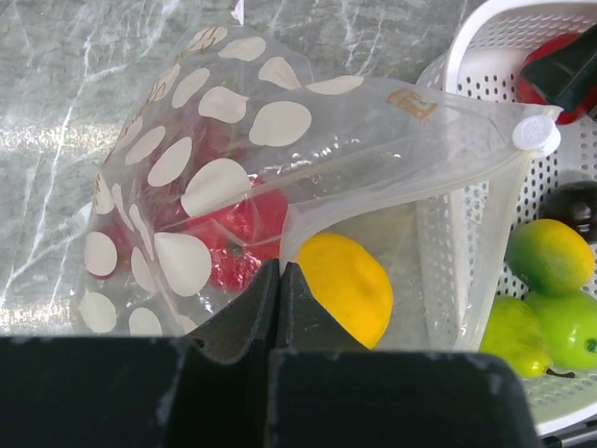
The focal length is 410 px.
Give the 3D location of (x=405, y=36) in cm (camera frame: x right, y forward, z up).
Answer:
(9.5, 35.8, 16.6)

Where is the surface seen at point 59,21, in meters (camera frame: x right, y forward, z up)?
(-0.162, 0.274, 0.137)

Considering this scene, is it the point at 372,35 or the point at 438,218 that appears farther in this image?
the point at 372,35

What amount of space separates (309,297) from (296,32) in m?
0.280

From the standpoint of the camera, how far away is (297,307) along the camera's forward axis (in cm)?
9.8

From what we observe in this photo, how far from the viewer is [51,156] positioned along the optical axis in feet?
0.921

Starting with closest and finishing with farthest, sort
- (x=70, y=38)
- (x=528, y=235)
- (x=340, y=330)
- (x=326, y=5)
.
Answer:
(x=340, y=330)
(x=70, y=38)
(x=326, y=5)
(x=528, y=235)

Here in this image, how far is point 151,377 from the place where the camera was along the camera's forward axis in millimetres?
32

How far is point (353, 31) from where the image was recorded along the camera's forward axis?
34.2cm

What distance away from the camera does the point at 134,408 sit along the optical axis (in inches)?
1.19

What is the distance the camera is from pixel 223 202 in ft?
0.589

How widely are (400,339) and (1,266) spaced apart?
332 millimetres

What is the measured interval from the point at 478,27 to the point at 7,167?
33.6 cm

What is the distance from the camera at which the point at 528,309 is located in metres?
0.368

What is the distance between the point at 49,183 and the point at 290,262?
0.224m

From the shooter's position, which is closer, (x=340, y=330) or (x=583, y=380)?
(x=340, y=330)

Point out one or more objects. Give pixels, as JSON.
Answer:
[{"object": "zipper strip", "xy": [412, 184]}]

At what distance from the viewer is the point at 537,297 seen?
40.0 cm
